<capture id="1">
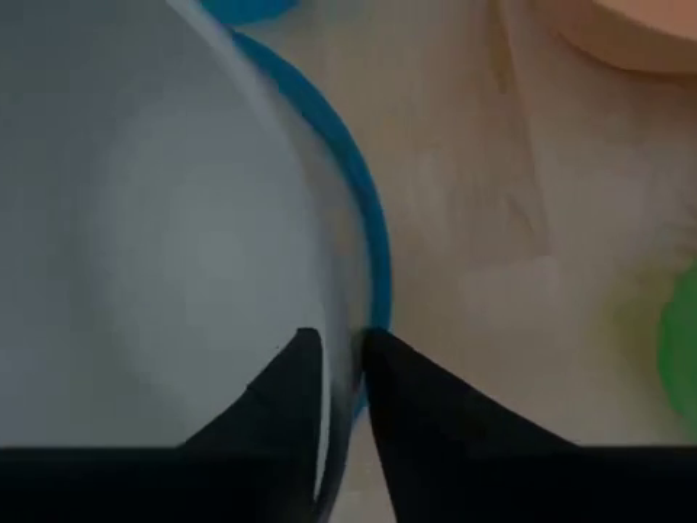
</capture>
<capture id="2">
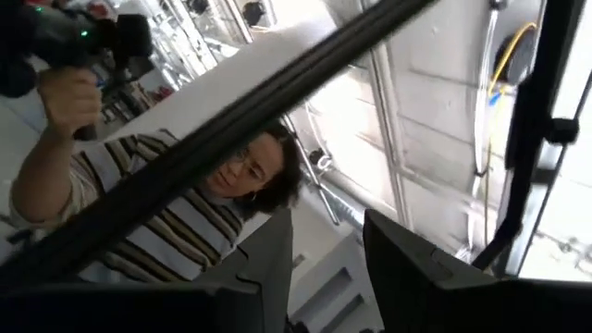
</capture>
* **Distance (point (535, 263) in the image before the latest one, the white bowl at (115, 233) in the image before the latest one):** 0.177 metres.
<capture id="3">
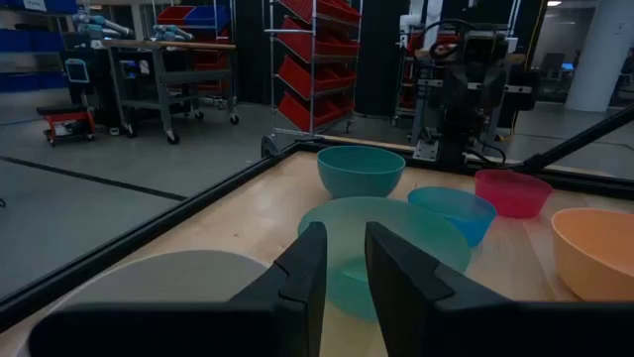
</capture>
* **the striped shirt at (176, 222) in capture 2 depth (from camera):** 0.740 metres.
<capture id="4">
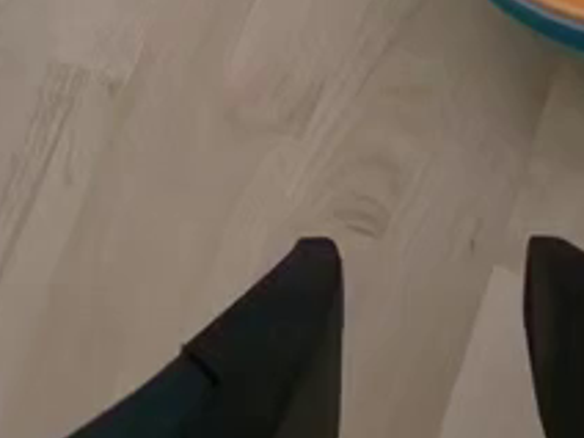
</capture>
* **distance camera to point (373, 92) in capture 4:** 0.352 metres.
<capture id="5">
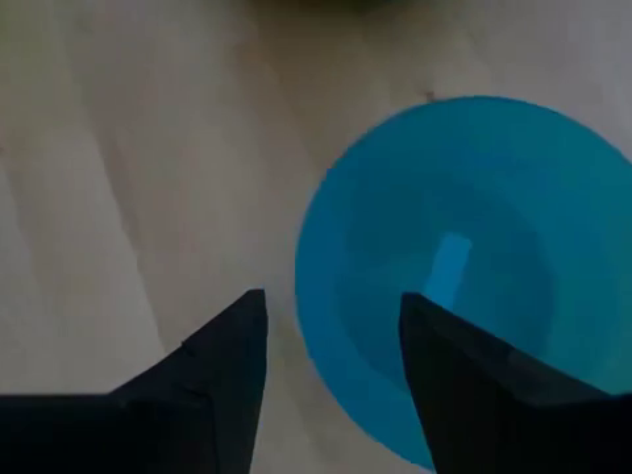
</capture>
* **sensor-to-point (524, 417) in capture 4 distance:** 0.317 metres.
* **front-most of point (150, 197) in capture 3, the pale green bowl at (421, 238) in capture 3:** The pale green bowl at (421, 238) in capture 3.
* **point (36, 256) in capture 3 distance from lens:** 1.520 metres.
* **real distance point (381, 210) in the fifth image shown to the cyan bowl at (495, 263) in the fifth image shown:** 0.053 metres.
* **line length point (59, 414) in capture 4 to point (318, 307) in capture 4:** 0.318 metres.
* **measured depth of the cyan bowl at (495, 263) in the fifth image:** 0.180 metres.
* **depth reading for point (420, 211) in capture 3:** 0.365 metres.
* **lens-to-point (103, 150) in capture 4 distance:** 0.392 metres.
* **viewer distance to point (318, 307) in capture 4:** 0.087 metres.
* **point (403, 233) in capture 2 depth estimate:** 0.081 metres.
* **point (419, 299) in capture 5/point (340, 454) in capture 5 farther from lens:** Point (340, 454) in capture 5.
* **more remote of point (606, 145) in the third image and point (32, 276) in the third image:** Point (606, 145) in the third image.
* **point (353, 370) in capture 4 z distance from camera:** 0.341 metres.
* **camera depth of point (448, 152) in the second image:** 2.902 metres.
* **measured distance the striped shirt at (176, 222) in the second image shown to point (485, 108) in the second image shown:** 2.414 metres.
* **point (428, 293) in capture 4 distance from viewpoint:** 0.334 metres.
